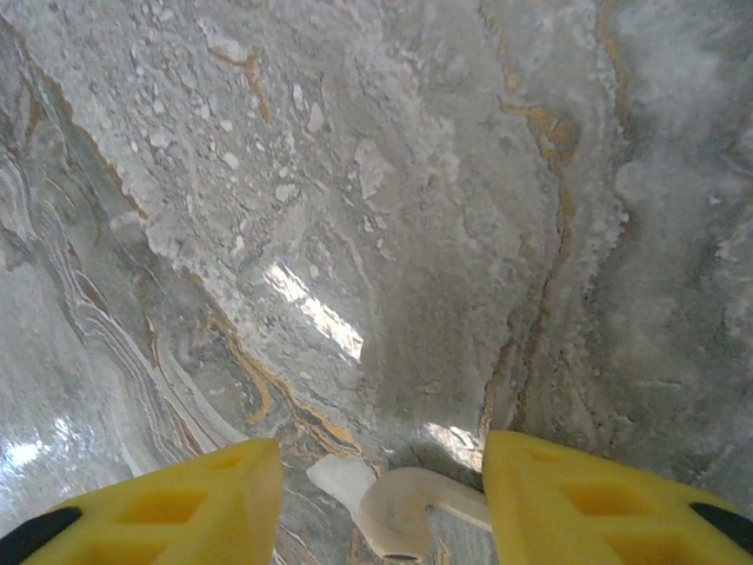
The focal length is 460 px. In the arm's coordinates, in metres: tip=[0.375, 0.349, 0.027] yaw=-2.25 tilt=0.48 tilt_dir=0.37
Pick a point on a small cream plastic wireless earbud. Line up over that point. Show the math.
Small cream plastic wireless earbud: pixel (393, 520)
Spot straight below the gripper: (401, 433)
Gap right in the image ≈ 0.003 m
Gap up in the image ≈ -0.013 m
Image right, in the arm's axes = (cos(yaw), sin(yaw)) = (cos(-2.25), sin(-2.25)) = (-0.628, -0.778)
Image up, in the arm's axes = (-sin(yaw), cos(yaw)) = (0.778, -0.628)
Move = gap right × image right + gap up × image up = 0.003 × (-0.628, -0.778) + (-0.013) × (0.778, -0.628) = (-0.012, 0.006) m
New position = tip + move = (0.375, 0.349) + (-0.012, 0.006) = (0.363, 0.355) m
Distance to move = √((-0.012)² + 0.006²) = 0.013 m
Lined up before moving (within 0.02 m)? 0.013 < 0.02, so yes
